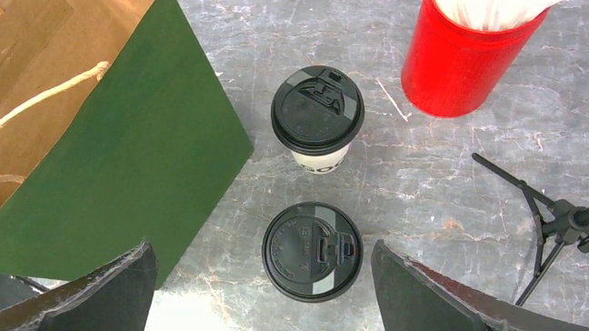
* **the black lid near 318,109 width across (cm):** 8.5
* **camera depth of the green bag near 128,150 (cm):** 29.3
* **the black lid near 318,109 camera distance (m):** 0.370
